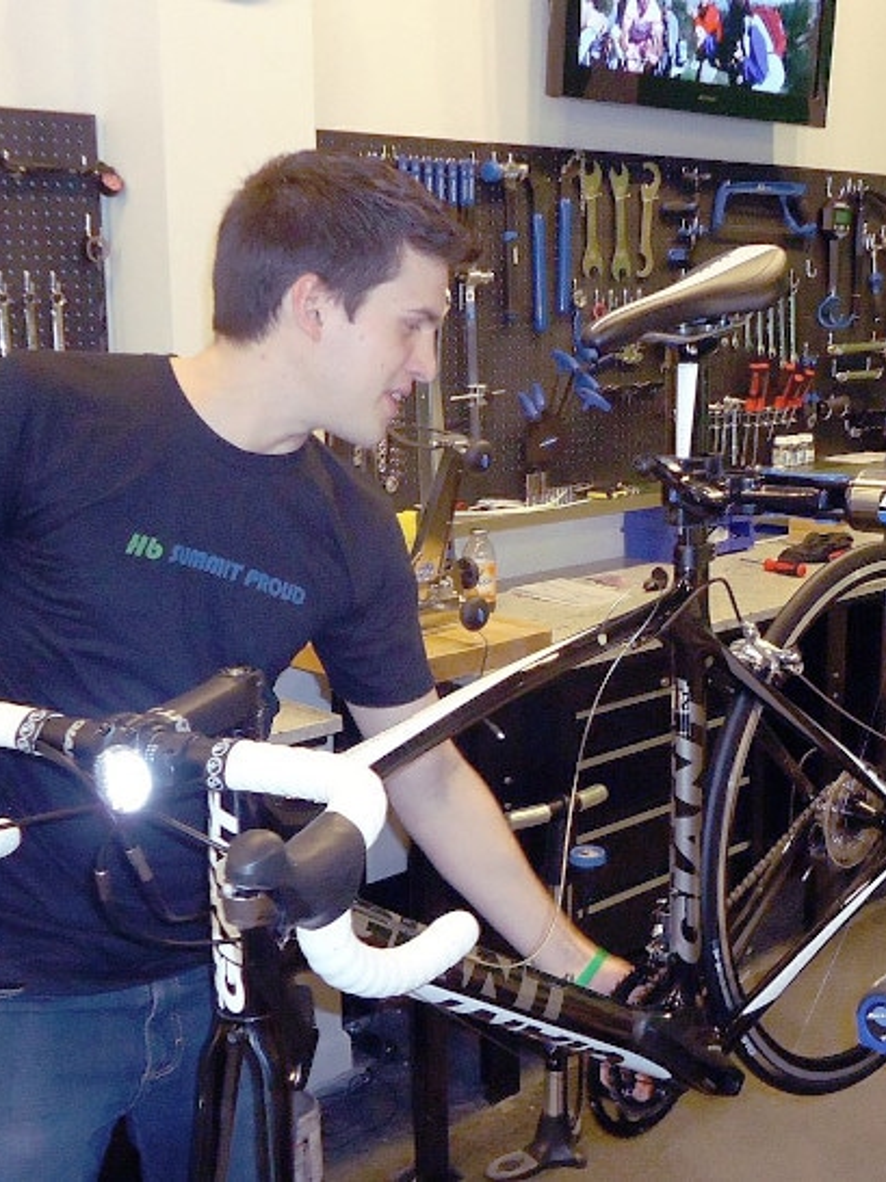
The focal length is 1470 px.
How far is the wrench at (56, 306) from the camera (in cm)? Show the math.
Edges: (55, 270), (61, 351)
Real span across the view ≈ 14.8 cm
Span in the image = √((61 - 55)² + (351 - 270)²) = 81 px
Distance = focal length × real span / span in the image = 1470 × 14.8 / 81 = 268.6 cm
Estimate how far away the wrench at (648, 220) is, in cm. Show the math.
Edges: (652, 163), (645, 278)
Real span across the view ≈ 29.1 cm
Span in the image = √((652 - 645)² + (278 - 163)²) = 115 px
Distance = focal length × real span / span in the image = 1470 × 29.1 / 115 = 372.0 cm
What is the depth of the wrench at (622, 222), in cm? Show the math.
Edges: (619, 167), (623, 279)
Real span across the view ≈ 27.8 cm
Span in the image = √((623 - 619)² + (279 - 167)²) = 112 px
Distance = focal length × real span / span in the image = 1470 × 27.8 / 112 = 364.9 cm
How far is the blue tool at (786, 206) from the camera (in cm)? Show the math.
Edges: (710, 219), (818, 225)
Real span across the view ≈ 29.6 cm
Span in the image = √((818 - 710)² + (225 - 219)²) = 108 px
Distance = focal length × real span / span in the image = 1470 × 29.6 / 108 = 402.9 cm
